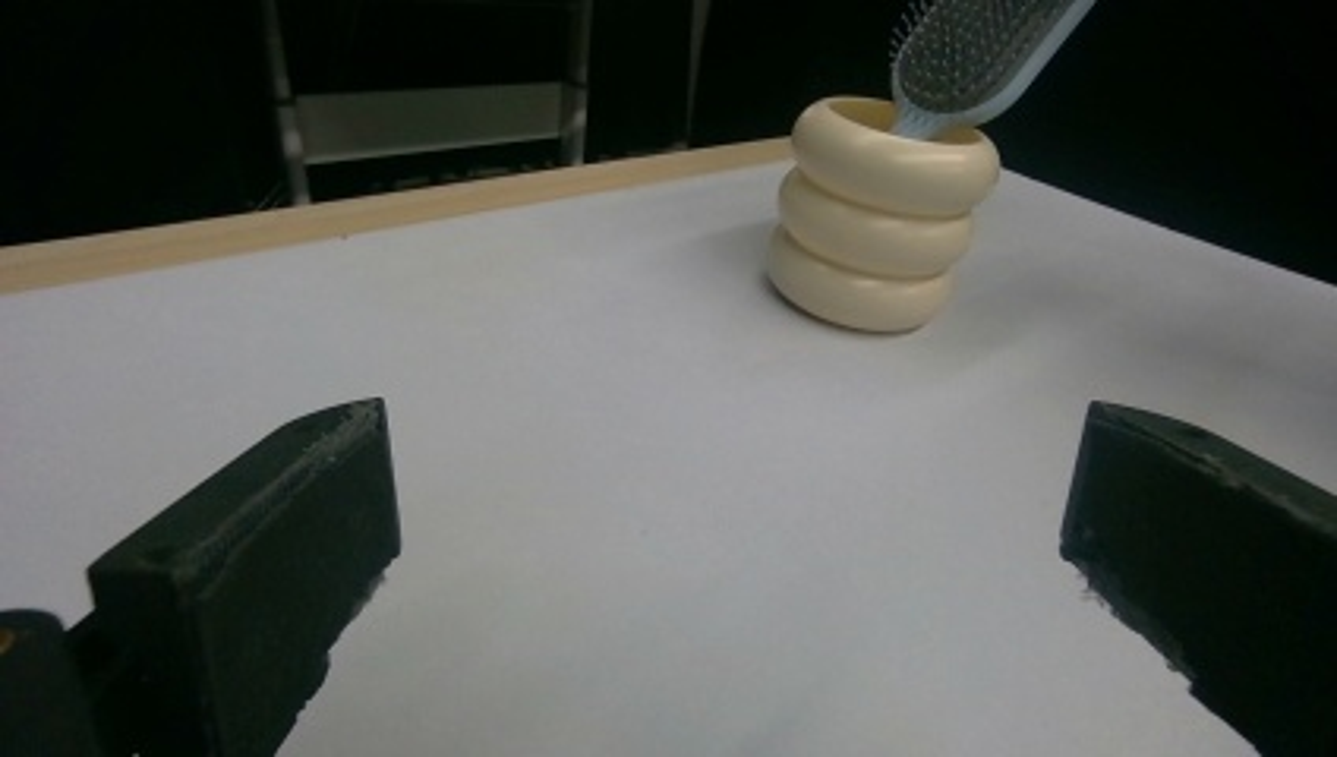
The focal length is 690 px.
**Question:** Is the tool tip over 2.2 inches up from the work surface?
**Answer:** Yes

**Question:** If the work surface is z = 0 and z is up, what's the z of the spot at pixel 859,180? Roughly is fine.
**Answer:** 3 inches

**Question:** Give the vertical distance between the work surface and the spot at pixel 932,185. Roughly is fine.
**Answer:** 3 inches

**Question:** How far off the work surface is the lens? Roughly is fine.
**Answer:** 7 inches

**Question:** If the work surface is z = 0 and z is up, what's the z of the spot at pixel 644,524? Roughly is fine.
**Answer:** 0 inches

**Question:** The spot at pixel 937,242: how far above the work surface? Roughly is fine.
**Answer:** 2 inches

